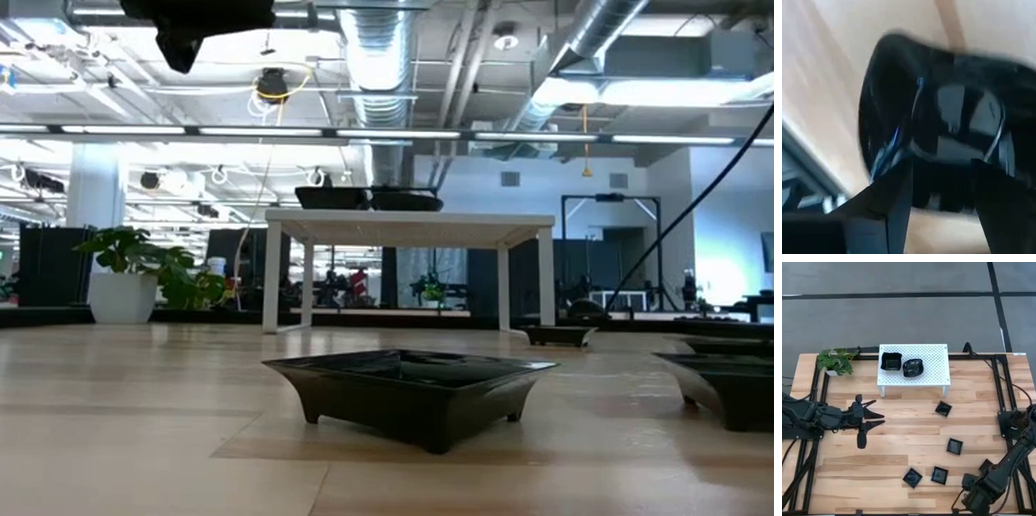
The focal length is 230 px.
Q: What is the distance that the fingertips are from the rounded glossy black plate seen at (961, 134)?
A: 2.2 cm
